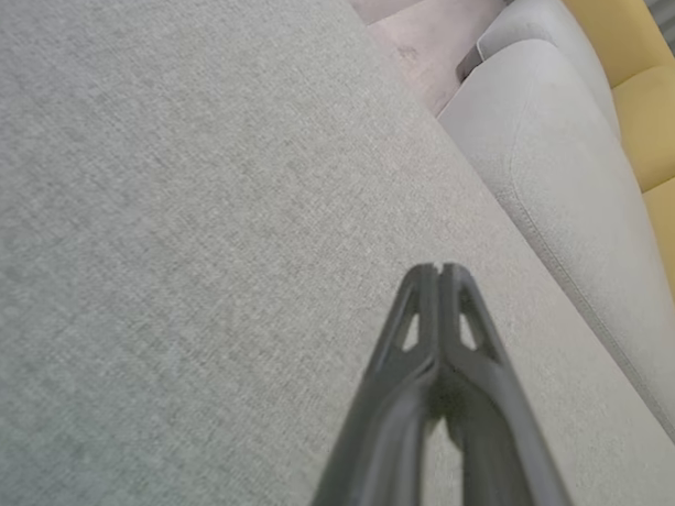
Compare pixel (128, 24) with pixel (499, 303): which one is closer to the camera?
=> pixel (128, 24)
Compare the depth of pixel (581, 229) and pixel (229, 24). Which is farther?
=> pixel (581, 229)
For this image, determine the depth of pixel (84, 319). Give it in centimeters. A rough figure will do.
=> 14 cm
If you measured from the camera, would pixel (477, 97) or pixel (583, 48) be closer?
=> pixel (477, 97)
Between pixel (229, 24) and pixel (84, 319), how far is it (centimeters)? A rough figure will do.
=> 15 cm
